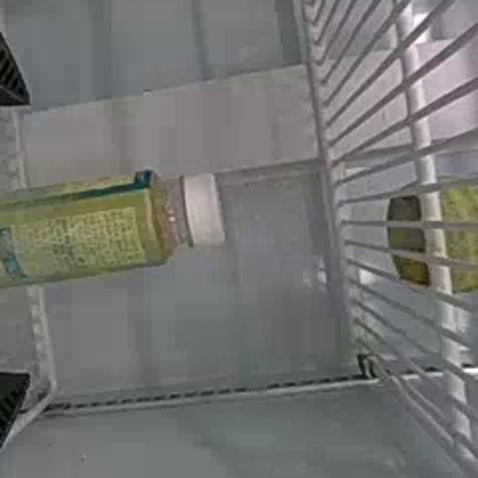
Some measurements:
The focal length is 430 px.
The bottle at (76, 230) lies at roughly 0.229 m from the camera.
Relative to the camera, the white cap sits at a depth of 0.233 m.
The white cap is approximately 0.017 m in width.
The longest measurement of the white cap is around 0.038 m.
